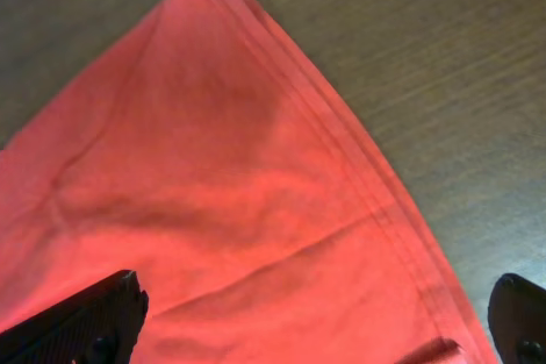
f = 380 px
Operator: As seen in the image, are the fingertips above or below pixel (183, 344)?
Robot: above
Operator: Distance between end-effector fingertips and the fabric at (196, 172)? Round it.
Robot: 0.13 meters
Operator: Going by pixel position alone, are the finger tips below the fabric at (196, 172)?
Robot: yes
